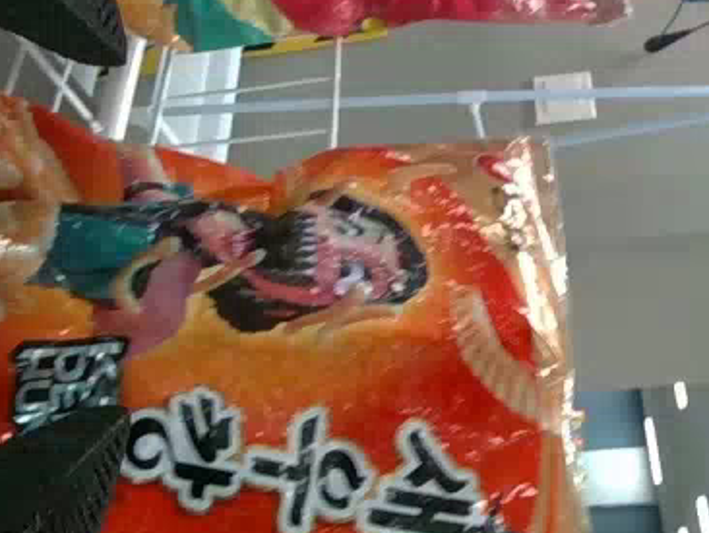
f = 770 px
dist the point at (x=20, y=103) to the point at (x=130, y=216)?
a. 14 mm
b. 129 mm
c. 29 mm
d. 61 mm
d
Which one's nearer, the point at (x=601, y=309) or the point at (x=421, y=243)?
a. the point at (x=421, y=243)
b. the point at (x=601, y=309)
a
Of the point at (x=415, y=518) and the point at (x=609, y=307), which lies nearer to the camera?
a. the point at (x=415, y=518)
b. the point at (x=609, y=307)
a
What is the depth value of the point at (x=53, y=227)?
a. 189 mm
b. 404 mm
a
what is distance between the point at (x=601, y=309) and the point at (x=53, y=227)
a. 1431 mm
b. 747 mm
a
From where this photo was taken, how far away is the point at (x=20, y=103)?
a. 113 mm
b. 462 mm
c. 228 mm
d. 56 mm
c
Work out how far the point at (x=130, y=216) is from the camera's viewpoint.
a. 199 mm
b. 106 mm
a
How far is the point at (x=421, y=243) located from the point at (x=415, y=518)?
a. 71 mm
b. 36 mm
c. 9 mm
d. 18 mm
a
